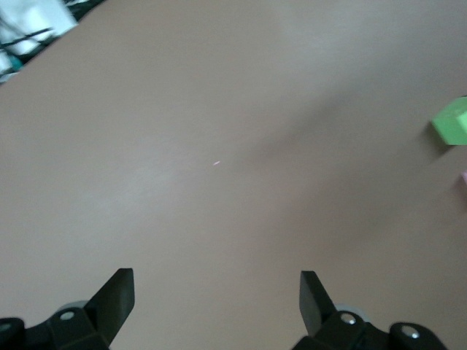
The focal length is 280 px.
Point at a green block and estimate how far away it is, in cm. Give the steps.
Position in the image: (449, 123)
Opposite edges: (449, 104), (449, 144)
Span in pixels = 144 - 104 = 40 px
Physical span ≈ 7.2 cm
Depth = focal length × physical span / span in pixels = 280 × 7.2 / 40 = 50.4 cm
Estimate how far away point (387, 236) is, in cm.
54.6
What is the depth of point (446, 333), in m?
0.577
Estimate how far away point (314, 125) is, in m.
0.514
